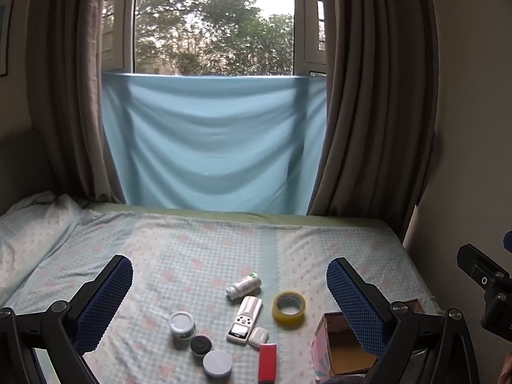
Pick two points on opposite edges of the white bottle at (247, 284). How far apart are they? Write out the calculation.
True span ≈ 11.2 cm
Endpoints: (227, 296), (259, 277)
Apparent span = sqrt((259 - 227)^2 + (296 - 277)^2) = 37 px
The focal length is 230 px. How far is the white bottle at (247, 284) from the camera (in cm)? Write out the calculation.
Distance from the camera = focal length * true span / apparent span = 230 * 11.2 / 37 = 69.6 cm
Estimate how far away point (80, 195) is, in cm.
114.0
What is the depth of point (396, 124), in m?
0.832
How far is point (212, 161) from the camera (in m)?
1.218
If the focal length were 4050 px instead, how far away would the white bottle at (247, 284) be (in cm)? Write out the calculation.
Distance from the camera = focal length * true span / apparent span = 4050 * 11.2 / 37 = 1225.9 cm
